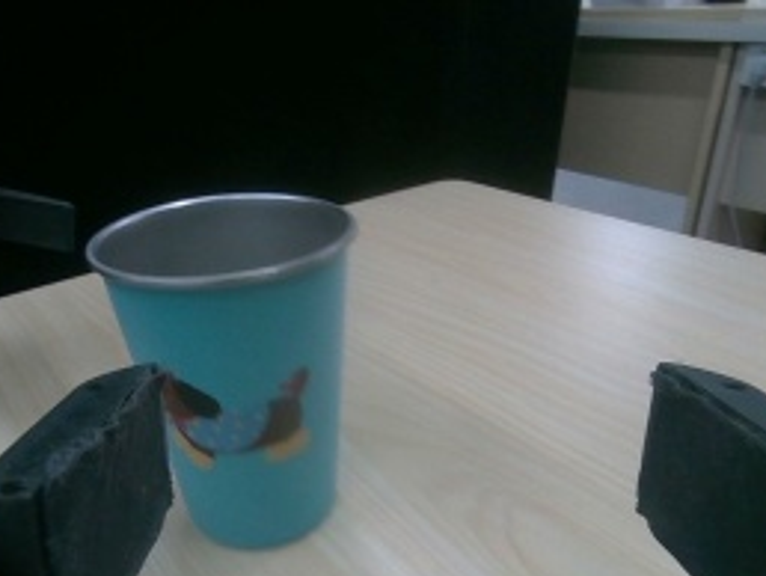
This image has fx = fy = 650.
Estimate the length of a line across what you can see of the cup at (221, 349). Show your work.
Physical size ≈ 12.8 cm
Edge pixels: (221, 194), (221, 541)
Size in pixels = 541 − 194 = 347 px
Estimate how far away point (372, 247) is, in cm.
50.5
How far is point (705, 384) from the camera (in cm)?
7.9
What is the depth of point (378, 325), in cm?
39.2
